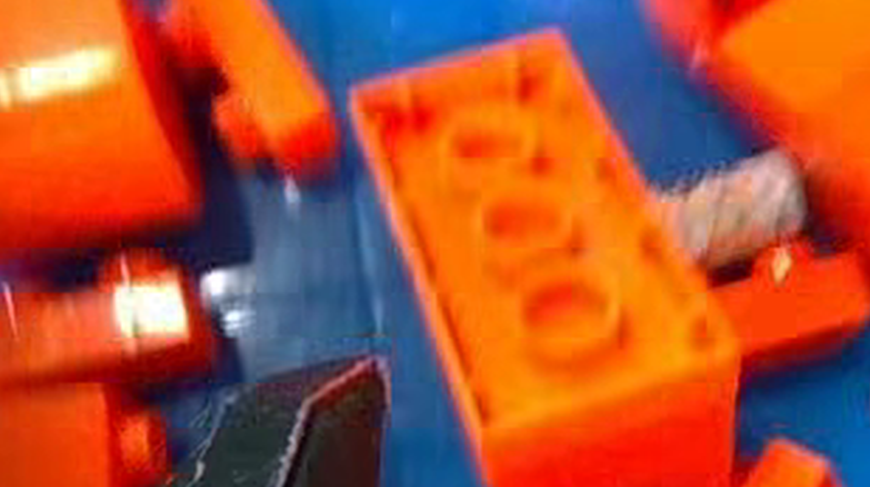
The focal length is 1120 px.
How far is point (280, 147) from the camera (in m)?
0.146
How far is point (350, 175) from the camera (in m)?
0.157
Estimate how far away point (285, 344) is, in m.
0.151
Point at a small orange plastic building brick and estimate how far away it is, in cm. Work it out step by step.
Pixel: (587, 353)
Edges: (435, 341), (680, 255)
Size in pixels = √((680 − 435)² + (341 − 255)²) = 260 px
Real size ≈ 2.9 cm
Depth = focal length × real size ÷ size in pixels = 1120 × 2.9 ÷ 260 = 12.5 cm
